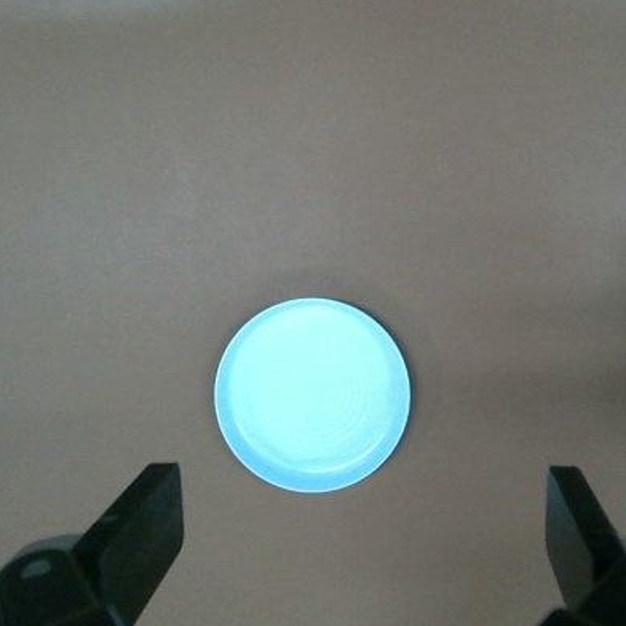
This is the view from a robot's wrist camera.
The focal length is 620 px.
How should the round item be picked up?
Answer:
Grip it gently by its raised rim and keep it level as you lift.
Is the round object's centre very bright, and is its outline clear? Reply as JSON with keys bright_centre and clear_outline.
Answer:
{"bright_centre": true, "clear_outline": true}
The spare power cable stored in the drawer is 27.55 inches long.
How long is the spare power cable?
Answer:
The spare power cable is 27.55 inches long.
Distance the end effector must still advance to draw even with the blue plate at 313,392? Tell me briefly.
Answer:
About 43.1 cm along the axis.
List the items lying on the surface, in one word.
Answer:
Plate
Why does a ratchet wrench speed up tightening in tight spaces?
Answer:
It turns the fastener in one direction and swings back freely, so you don't have to reposition it each time.
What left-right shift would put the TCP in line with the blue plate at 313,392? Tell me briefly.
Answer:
7.7 cm left or so.
